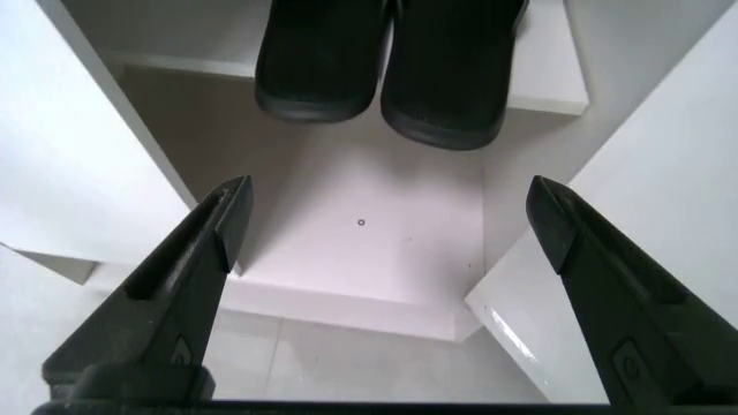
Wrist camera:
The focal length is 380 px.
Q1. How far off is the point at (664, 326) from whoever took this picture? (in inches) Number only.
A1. 2.8

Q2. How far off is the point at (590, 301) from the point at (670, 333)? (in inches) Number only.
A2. 1.0

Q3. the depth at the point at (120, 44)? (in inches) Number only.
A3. 10.6

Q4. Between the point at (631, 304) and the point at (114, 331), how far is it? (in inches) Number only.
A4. 4.0

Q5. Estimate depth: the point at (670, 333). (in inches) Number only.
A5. 2.8

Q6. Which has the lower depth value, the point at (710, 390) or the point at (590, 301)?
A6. point at (710, 390)

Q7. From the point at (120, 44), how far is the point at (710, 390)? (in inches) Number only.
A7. 13.6

